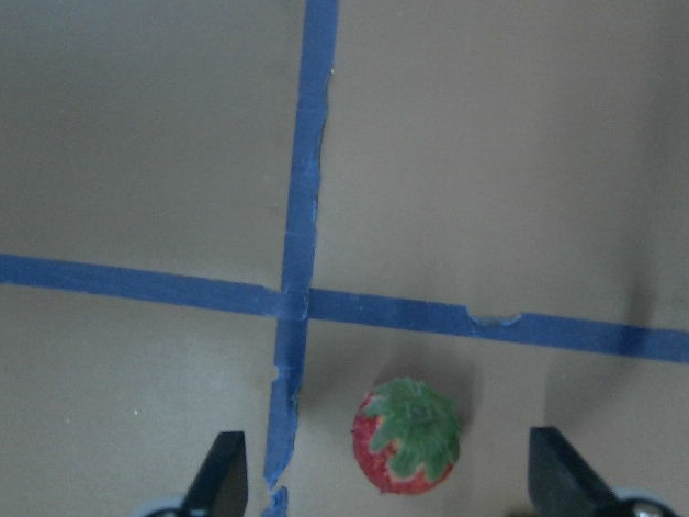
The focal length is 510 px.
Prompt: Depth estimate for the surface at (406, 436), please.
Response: 13.8 cm

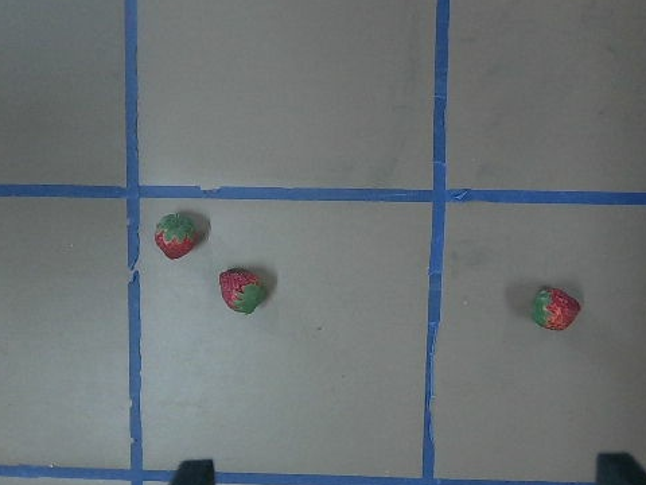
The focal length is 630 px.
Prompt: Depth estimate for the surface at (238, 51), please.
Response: 48.8 cm

